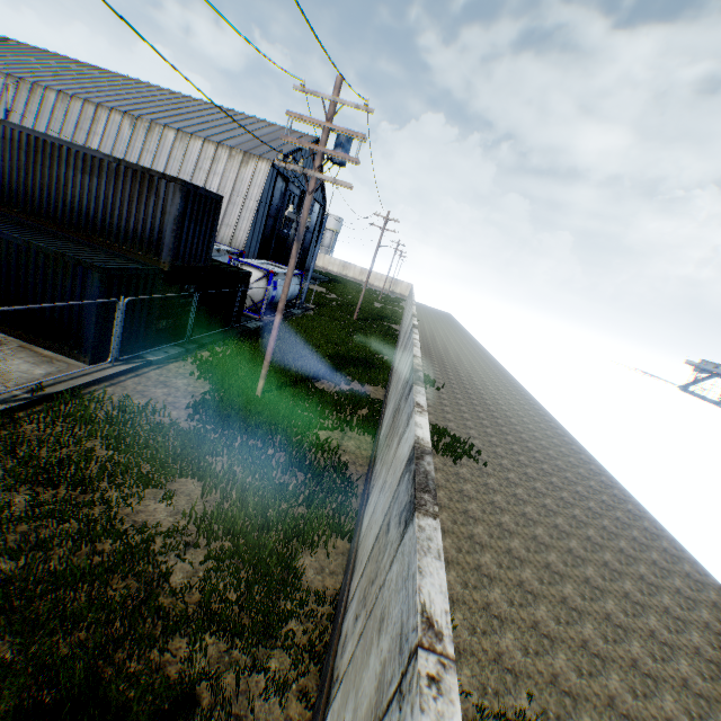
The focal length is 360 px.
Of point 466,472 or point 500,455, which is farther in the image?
point 500,455

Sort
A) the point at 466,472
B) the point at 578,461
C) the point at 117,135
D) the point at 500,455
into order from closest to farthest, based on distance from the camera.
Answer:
the point at 466,472 → the point at 500,455 → the point at 578,461 → the point at 117,135

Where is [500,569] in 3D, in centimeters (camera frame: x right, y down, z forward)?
(326, 486, 839)

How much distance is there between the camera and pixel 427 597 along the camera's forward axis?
2.27 m

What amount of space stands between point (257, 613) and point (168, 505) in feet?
9.36

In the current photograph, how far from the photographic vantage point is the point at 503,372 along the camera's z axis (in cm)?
3316

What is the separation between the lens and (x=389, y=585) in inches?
121

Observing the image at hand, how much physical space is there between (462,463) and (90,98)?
49406 millimetres

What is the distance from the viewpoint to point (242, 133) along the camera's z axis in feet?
129

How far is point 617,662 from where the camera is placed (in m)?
6.97

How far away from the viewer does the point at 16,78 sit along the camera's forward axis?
36625 mm

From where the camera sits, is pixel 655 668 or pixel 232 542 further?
pixel 655 668

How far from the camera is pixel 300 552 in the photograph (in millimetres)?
6430

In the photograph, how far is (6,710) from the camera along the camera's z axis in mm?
3709

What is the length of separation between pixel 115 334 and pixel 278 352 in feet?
23.3

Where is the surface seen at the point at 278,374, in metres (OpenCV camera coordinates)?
(-3.26, 0.56, 14.38)

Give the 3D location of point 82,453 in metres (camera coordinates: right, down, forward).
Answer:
(-5.78, 1.93, 7.50)

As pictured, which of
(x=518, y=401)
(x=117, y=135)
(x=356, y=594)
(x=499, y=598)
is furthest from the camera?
(x=117, y=135)

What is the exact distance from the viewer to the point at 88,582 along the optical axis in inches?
210

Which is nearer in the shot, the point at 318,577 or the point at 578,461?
the point at 318,577

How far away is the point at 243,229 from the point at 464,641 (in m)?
36.6

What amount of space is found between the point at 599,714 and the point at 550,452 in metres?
12.2

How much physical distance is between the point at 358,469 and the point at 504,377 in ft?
78.1
